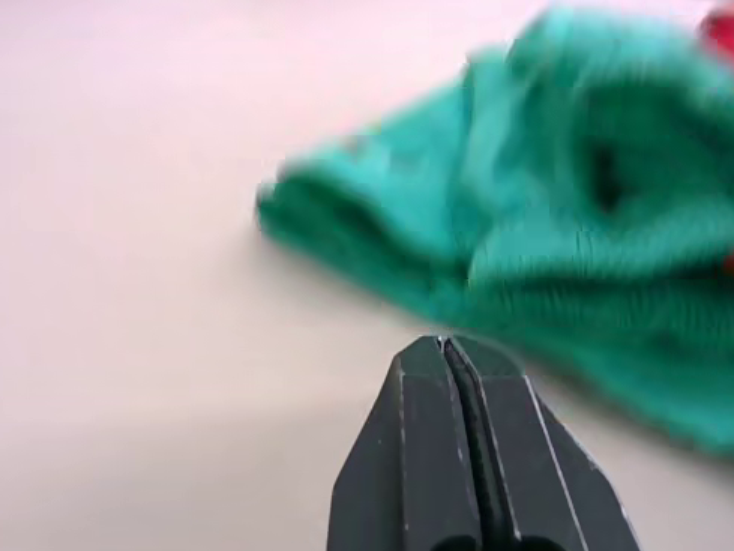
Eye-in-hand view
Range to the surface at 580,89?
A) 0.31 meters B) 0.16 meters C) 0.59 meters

B)

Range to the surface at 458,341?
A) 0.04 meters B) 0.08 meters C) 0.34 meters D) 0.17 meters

B)

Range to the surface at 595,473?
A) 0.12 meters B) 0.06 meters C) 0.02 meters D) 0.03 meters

B)

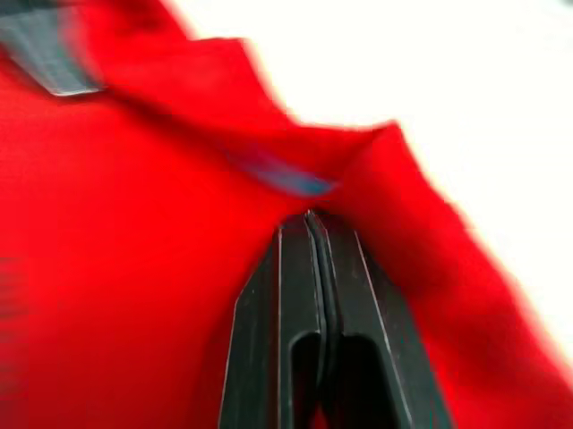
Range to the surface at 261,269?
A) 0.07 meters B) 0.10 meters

A)

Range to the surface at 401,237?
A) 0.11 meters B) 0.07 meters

B)

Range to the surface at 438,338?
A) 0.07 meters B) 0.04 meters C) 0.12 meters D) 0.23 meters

A)

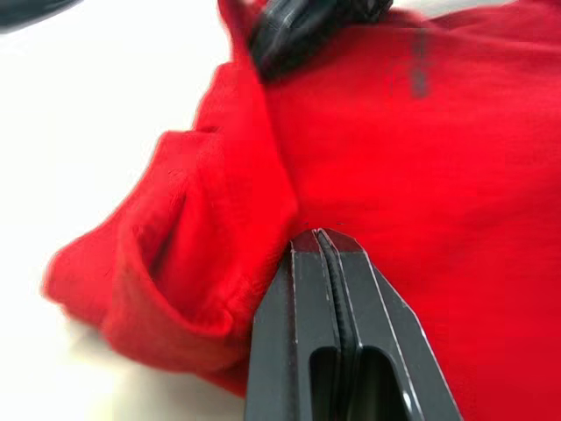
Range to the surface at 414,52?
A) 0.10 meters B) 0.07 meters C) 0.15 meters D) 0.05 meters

C)

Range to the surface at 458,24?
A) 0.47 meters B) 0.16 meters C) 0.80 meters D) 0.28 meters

B)

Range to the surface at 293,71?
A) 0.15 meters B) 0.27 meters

A)

